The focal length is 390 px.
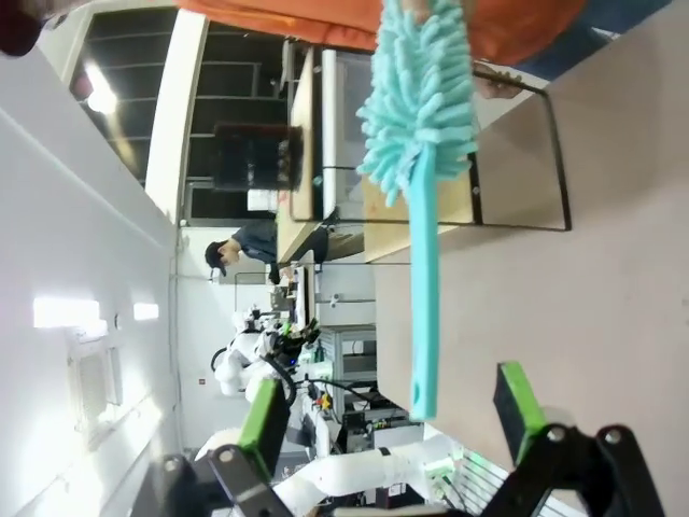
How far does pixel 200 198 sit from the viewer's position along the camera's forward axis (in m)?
6.987

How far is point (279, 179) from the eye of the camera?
1.435ft

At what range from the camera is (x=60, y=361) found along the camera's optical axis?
2235 mm

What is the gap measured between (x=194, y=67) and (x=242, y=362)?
5774 millimetres

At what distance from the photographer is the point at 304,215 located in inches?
15.33

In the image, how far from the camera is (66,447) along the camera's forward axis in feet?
6.715

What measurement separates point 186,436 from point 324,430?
4.713 metres

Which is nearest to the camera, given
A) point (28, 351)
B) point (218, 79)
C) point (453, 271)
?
point (453, 271)

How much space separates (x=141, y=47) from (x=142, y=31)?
0.374 m

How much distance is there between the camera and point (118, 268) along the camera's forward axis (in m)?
3.759

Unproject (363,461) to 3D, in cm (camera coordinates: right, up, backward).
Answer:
(6.8, -49.0, -91.5)

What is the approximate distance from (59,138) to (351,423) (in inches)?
117.87

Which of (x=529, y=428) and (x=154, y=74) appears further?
(x=154, y=74)

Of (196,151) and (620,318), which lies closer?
(620,318)

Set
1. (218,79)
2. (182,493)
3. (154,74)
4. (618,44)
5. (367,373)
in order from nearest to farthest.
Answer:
(182,493)
(618,44)
(367,373)
(154,74)
(218,79)

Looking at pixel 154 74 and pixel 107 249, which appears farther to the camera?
pixel 154 74

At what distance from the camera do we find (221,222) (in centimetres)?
704.4

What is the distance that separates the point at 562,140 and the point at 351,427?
2.595m

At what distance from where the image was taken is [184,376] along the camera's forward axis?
6433 mm

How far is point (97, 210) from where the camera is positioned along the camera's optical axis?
3129 millimetres

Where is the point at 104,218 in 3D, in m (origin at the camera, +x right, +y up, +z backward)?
(-2.245, 0.491, -3.334)

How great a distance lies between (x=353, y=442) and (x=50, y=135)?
308.3 centimetres

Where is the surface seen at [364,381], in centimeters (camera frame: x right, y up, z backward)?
(19.0, -77.0, -259.3)
